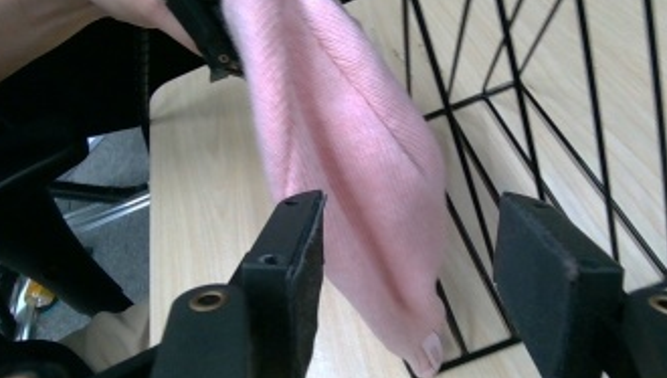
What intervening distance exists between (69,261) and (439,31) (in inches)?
19.21

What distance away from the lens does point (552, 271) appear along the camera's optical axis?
73 mm

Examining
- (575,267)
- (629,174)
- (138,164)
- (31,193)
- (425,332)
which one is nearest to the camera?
(575,267)

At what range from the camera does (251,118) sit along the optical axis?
428 mm

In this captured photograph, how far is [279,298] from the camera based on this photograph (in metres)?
0.072

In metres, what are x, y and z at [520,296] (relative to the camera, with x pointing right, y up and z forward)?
(0.038, -0.022, 0.087)

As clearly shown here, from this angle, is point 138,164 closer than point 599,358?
No

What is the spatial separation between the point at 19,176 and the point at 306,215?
42.9 centimetres

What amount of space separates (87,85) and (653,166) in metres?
1.268

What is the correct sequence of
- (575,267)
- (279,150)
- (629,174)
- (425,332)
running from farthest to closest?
(629,174), (425,332), (279,150), (575,267)

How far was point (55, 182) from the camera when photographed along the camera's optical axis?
50.56 inches

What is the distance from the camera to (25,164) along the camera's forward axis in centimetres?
42.3

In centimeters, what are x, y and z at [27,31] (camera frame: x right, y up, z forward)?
(-22.9, 11.8, 34.7)

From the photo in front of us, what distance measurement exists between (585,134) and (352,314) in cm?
21.0

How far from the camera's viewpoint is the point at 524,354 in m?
0.241

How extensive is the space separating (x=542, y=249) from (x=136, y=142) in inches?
65.13

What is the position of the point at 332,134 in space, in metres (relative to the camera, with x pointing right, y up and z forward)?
(0.000, 0.019, 0.155)

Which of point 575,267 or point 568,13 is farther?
point 568,13

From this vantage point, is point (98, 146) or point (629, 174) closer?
point (629, 174)

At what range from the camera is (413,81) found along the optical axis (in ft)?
1.266

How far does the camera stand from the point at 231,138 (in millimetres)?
420

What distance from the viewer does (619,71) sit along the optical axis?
326 mm

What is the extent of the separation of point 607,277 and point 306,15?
5.05 inches
